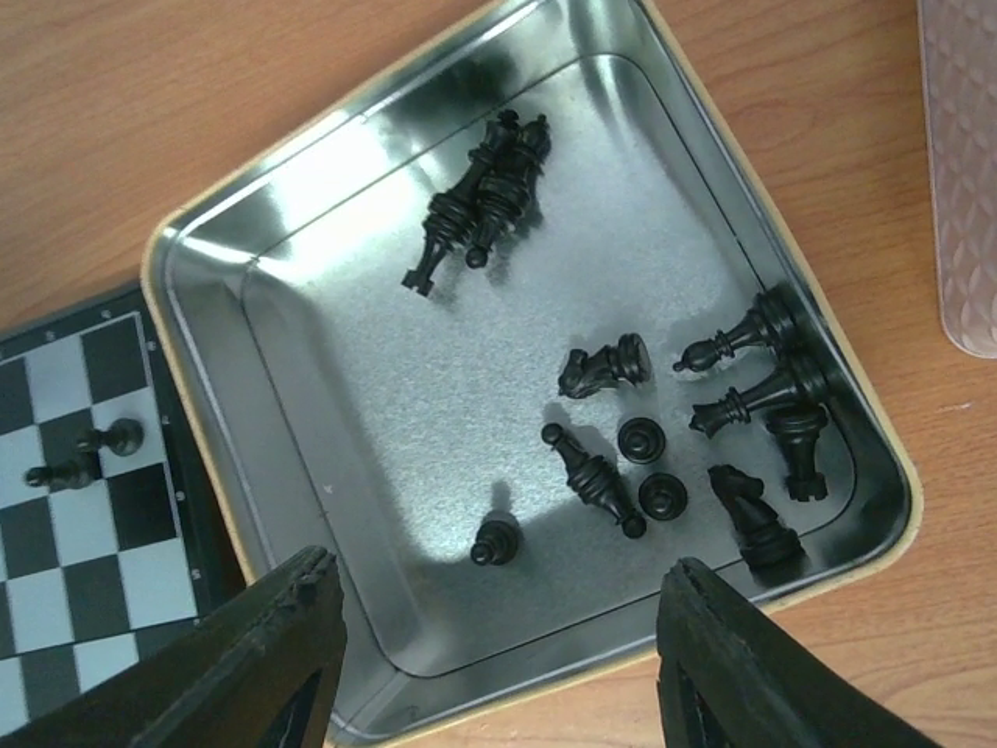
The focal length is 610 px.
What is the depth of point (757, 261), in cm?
19.3
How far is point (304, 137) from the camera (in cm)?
19.7
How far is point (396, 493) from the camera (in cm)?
23.5
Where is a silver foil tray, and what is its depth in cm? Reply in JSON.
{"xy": [368, 413], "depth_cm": 24.0}
